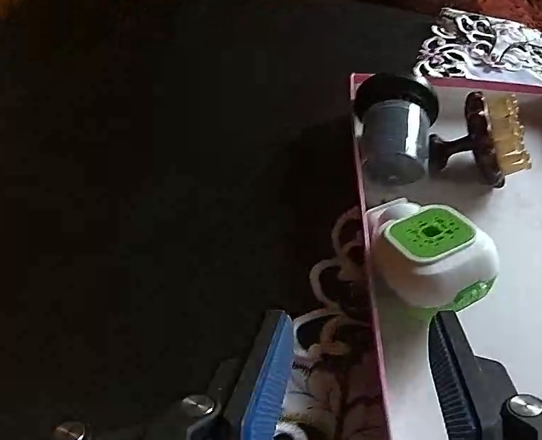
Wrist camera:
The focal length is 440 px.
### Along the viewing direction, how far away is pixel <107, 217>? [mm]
278

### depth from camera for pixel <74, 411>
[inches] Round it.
8

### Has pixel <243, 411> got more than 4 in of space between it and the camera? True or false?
False.

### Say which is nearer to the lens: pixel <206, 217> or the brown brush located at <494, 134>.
brown brush located at <494, 134>

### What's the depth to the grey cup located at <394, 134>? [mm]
247

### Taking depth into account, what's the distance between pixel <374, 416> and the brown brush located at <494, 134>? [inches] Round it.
7

